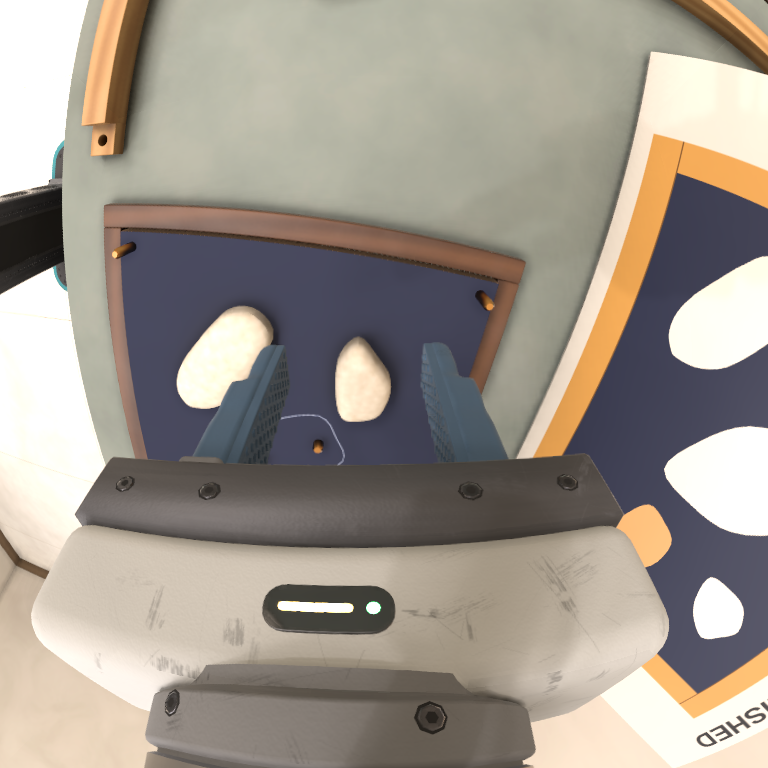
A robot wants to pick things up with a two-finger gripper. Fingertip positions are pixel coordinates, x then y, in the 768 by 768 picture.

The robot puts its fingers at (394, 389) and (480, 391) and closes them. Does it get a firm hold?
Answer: No

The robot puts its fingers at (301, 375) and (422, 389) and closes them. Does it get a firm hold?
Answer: Yes

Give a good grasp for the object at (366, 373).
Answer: [[318, 378], [408, 376]]

